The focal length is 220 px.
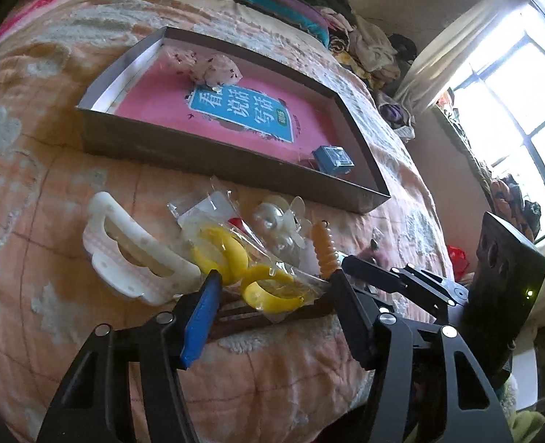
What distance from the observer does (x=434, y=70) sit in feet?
3.70

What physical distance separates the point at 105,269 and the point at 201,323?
54 mm

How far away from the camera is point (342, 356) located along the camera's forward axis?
16.0 cm

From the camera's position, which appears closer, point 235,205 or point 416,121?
point 235,205

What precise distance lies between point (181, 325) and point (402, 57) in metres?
2.28

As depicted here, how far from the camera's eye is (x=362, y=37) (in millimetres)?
1169

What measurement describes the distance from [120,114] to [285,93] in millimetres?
243

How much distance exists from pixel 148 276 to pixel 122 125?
94 millimetres

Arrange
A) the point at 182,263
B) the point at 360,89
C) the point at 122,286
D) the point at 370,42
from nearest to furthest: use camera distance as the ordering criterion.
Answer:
the point at 122,286 → the point at 182,263 → the point at 360,89 → the point at 370,42

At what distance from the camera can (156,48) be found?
7.78 inches

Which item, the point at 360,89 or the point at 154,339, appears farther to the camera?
the point at 360,89

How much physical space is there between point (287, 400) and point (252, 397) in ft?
0.10

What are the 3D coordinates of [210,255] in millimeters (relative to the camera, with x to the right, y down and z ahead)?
(-34, 19, 119)

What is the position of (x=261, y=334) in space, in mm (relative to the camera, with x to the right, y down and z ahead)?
(-8, 77, 139)

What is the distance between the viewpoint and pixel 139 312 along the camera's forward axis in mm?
104

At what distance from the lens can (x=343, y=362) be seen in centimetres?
15.8

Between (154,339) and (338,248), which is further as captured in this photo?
(338,248)

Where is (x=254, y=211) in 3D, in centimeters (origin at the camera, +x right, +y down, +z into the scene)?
(-1.3, -0.7, 16.2)

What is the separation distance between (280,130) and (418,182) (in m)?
0.37

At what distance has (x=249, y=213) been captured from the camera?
0.17 metres

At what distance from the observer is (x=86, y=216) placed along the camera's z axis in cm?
10.5

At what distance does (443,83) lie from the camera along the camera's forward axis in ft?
3.65

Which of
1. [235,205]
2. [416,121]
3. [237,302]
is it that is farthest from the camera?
[416,121]
